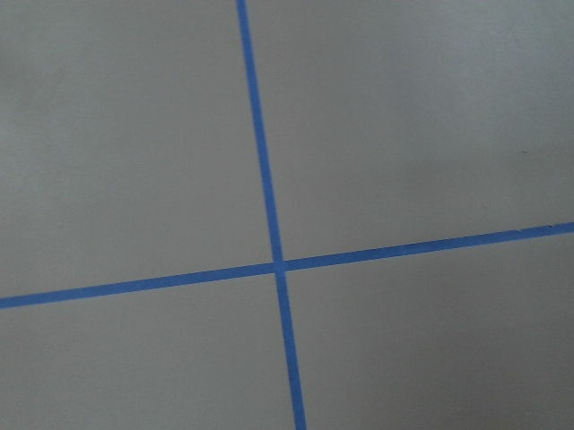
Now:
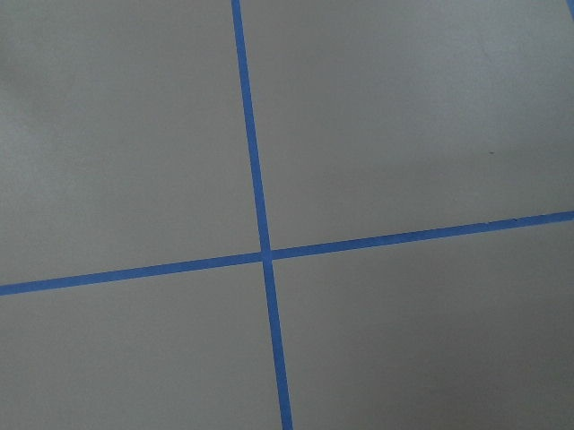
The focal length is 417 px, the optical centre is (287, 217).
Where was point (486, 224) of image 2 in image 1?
[518, 231]
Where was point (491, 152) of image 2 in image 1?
[524, 152]
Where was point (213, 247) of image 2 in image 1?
[221, 257]
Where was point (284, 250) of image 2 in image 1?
[298, 260]
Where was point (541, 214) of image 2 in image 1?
out of view
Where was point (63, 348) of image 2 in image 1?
[62, 367]
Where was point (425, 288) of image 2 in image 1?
[451, 302]
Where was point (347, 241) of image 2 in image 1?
[367, 250]
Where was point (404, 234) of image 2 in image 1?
[428, 242]
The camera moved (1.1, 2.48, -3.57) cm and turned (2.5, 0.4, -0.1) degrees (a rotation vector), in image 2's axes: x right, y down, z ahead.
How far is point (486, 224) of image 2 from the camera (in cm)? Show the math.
Match in image 1: (518, 231)
Lens distortion: small
Without the rotation = (518, 231) rotated by (-2.5, -0.4, 0.1) degrees = (515, 250)
Disparity in x = 515 - 486 = 29 px
Pixels from centre = 515 - 287 = 228 px
Depth = (focal length · move right - pixels from centre · move ahead) / disparity = (417 · 1.1 - 228 · (-3.57)) / 29 = (458.7 - (-813.96)) / 29 = 1272.66 / 29 = 43.9 cm
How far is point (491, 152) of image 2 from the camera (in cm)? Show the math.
Match in image 1: (524, 152)
Lens distortion: small
Without the rotation = (524, 152) rotated by (-2.5, -0.4, 0.1) degrees = (519, 171)
Disparity in x = 519 - 491 = 28 px
Pixels from centre = 519 - 287 = 232 px
Depth = (focal length · move right - pixels from centre · move ahead) / disparity = (417 · 1.1 - 232 · (-3.57)) / 28 = (458.7 - (-828.24)) / 28 = 1286.94 / 28 = 46.0 cm
